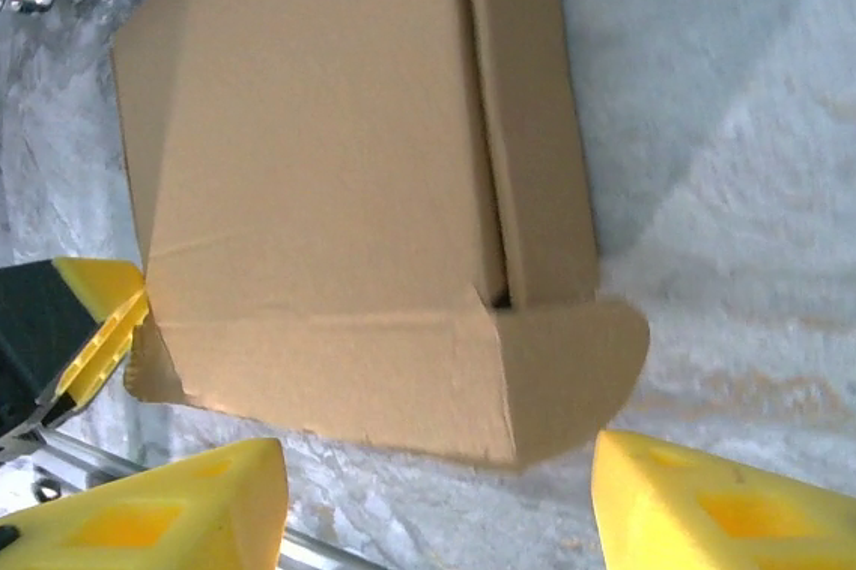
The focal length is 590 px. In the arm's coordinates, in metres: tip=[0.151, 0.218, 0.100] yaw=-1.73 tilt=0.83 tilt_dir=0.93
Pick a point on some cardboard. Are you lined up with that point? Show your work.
Cardboard: pixel (357, 167)
Where the gripper would land, going straight down: (665, 351)
Gap right in the image ≈ -0.064 m
Gap up in the image ≈ 0.050 m
Image right, in the arm's axes = (cos(yaw), sin(yaw)) = (cos(-1.73), sin(-1.73)) = (-0.159, -0.987)
Image up, in the arm's axes = (-sin(yaw), cos(yaw)) = (0.987, -0.159)
Move = gap right * image right + gap up * image up = -0.064 * (-0.159, -0.987) + 0.050 * (0.987, -0.159) = (0.060, 0.055) m
Target = tip + move = (0.151, 0.218) + (0.060, 0.055) = (0.211, 0.273) m
Distance to move = sqrt(0.060^2 + 0.055^2) = 0.081 m
Lined up (within 0.02 m)? 0.081 >= 0.02, so no
